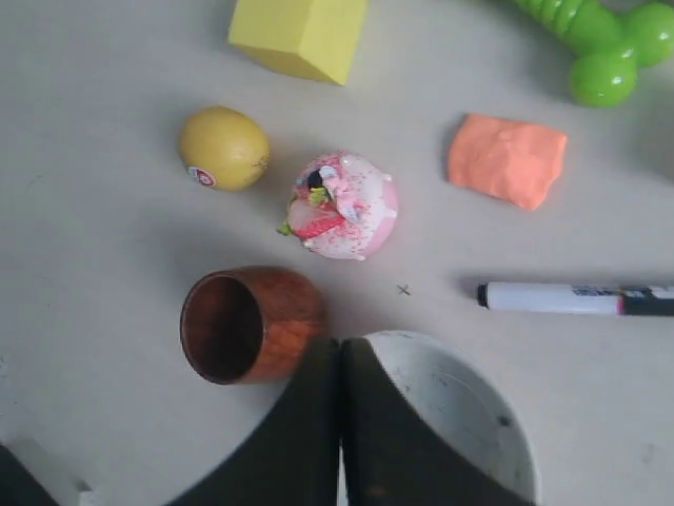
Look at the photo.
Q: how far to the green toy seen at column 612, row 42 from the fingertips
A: about 23.7 cm
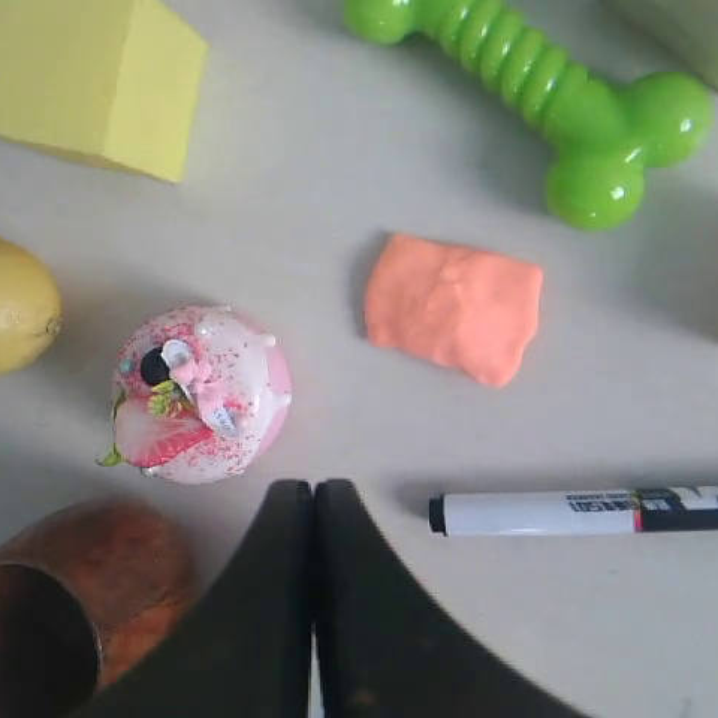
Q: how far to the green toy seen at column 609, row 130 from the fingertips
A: about 18.4 cm
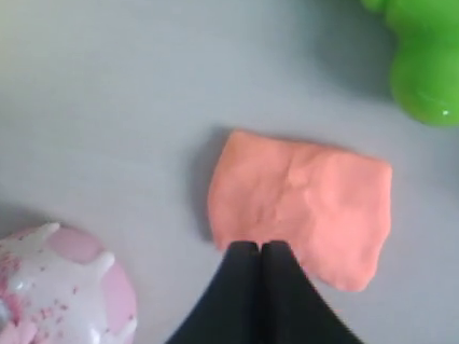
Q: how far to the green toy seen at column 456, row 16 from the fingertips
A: about 9.4 cm
